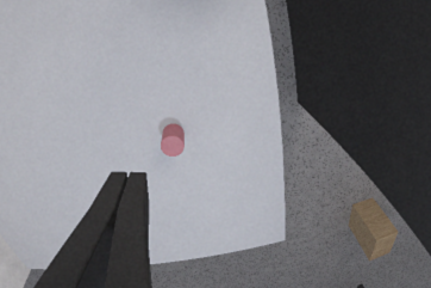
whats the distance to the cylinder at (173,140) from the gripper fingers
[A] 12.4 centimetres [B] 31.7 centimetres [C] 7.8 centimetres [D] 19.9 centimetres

B

